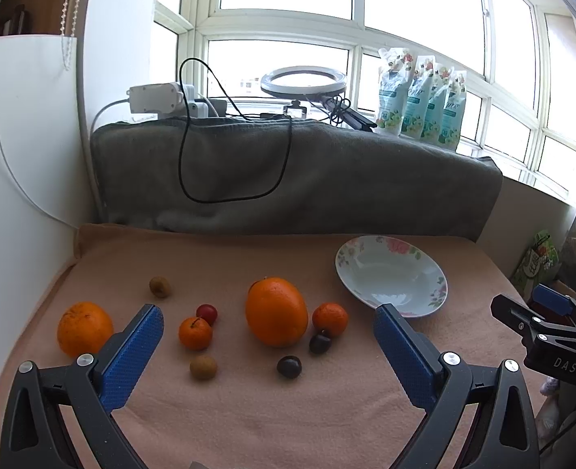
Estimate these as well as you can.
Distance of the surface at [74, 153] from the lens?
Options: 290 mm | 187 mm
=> 290 mm
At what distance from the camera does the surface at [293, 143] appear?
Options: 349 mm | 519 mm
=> 349 mm
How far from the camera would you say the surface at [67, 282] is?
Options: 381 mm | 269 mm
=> 269 mm
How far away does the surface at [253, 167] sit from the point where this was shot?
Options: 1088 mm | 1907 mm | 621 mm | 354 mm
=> 354 mm
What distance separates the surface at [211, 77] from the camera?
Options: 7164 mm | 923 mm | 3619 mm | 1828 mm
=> 923 mm
